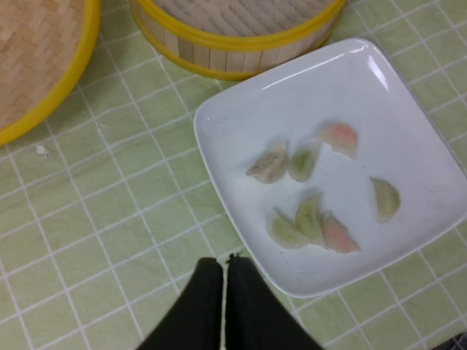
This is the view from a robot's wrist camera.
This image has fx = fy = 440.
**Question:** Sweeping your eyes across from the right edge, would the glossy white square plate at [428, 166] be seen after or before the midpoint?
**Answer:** before

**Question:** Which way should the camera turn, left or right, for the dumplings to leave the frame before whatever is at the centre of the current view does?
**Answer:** left

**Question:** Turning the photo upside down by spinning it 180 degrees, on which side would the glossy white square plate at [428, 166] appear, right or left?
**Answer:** left

